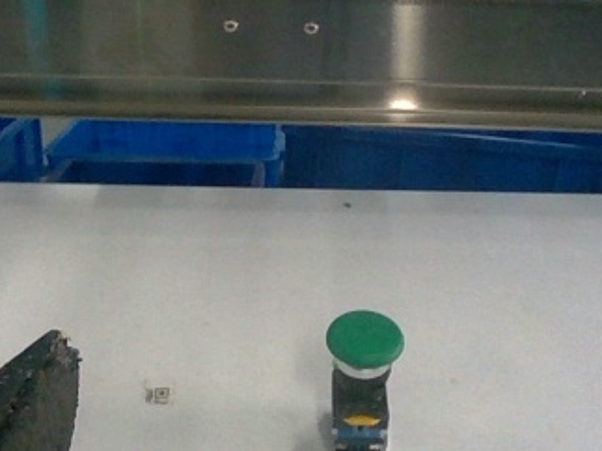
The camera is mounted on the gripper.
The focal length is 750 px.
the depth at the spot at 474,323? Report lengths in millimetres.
Looks like 495 millimetres.
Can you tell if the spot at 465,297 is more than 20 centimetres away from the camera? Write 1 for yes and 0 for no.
1
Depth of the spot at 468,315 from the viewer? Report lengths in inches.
Close to 19.8 inches.
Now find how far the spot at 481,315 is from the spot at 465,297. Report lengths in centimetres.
My estimate is 2.1 centimetres.
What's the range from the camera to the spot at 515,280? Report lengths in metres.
Depth: 0.536 metres.
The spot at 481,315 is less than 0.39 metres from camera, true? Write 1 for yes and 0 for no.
0
